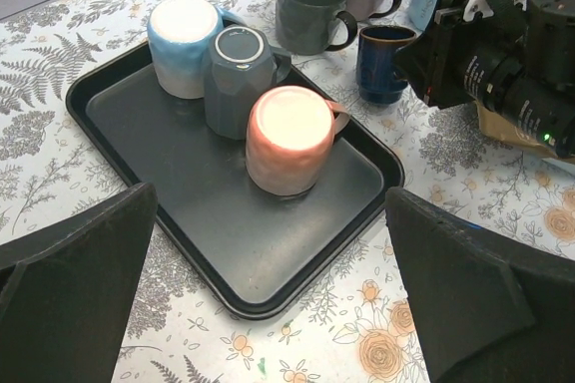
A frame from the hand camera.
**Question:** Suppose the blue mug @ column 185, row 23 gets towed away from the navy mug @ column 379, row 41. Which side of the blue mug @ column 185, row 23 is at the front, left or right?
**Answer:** Left

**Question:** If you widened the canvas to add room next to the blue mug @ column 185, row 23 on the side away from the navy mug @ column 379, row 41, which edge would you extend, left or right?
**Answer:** Left

